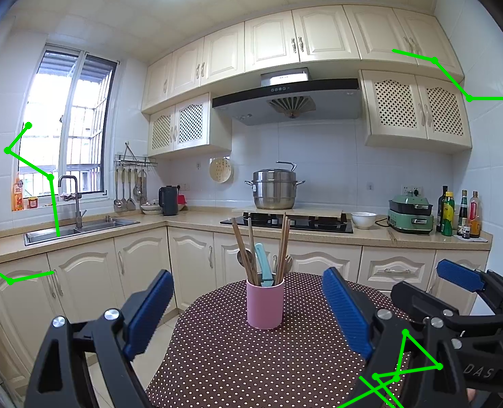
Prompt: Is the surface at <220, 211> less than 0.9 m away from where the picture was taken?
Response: No

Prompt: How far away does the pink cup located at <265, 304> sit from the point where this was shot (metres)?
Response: Roughly 0.39 m

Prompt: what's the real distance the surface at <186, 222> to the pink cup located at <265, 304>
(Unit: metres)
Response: Roughly 1.02 m

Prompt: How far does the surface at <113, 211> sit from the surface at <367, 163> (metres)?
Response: Roughly 2.02 m

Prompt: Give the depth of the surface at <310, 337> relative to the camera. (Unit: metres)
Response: Roughly 0.36 m

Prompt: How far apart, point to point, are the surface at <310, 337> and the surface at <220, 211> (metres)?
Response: Roughly 1.47 m

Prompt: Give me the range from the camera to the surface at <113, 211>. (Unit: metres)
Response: Roughly 1.49 m

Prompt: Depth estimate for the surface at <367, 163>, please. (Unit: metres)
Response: Roughly 1.30 m

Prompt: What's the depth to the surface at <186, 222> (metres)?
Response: Roughly 1.30 m

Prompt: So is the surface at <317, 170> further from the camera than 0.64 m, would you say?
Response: Yes

